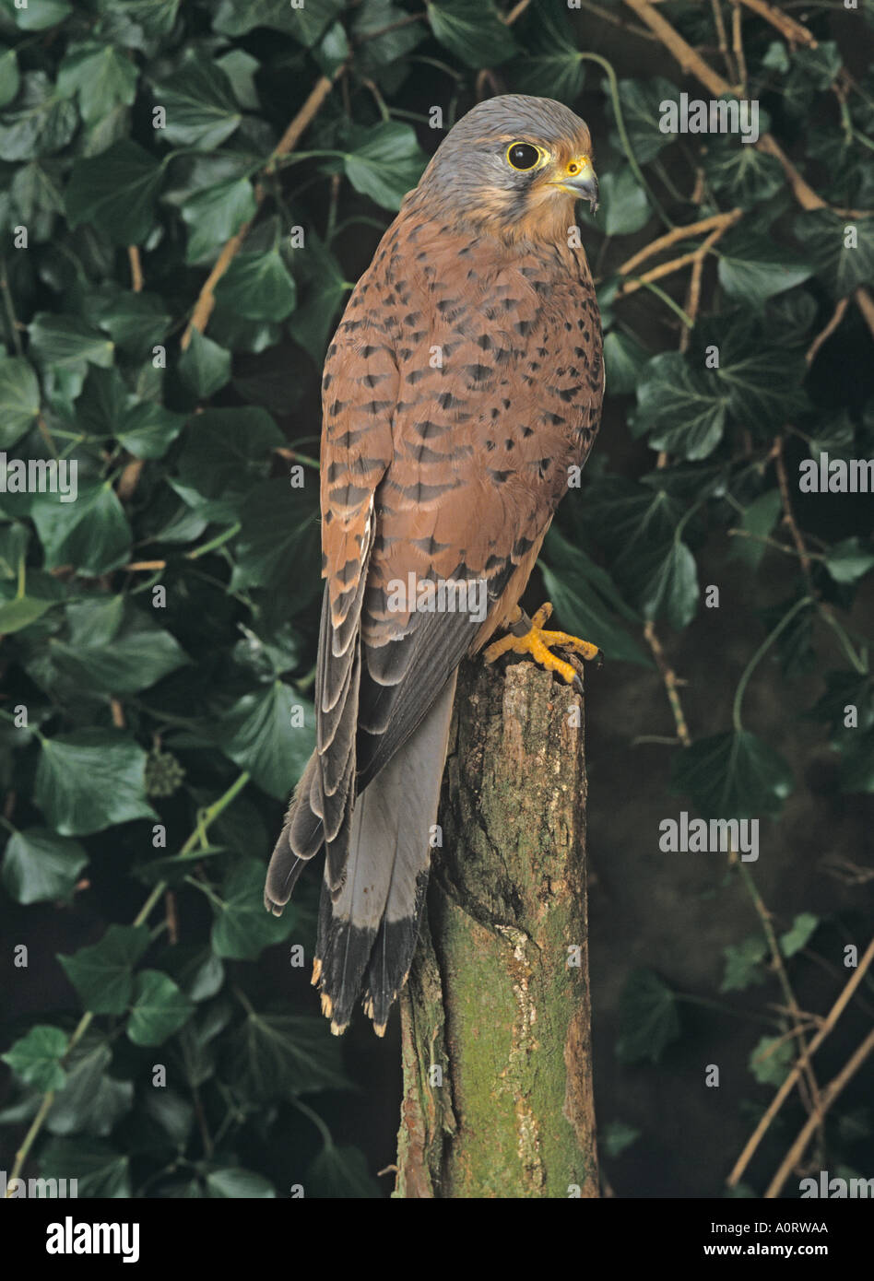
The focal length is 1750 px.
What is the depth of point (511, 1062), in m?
0.544
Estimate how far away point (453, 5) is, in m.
0.644
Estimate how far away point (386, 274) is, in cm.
54.7
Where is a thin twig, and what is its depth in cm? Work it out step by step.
Location: (260, 193)
Edges: (181, 345), (342, 63)
Size in pixels = sqrt((342 - 181)^2 + (345 - 63)^2) = 325 px
Real size ≈ 12.5 cm
Depth = focal length * real size / size in pixels = 1750 * 12.5 / 325 = 67.3 cm
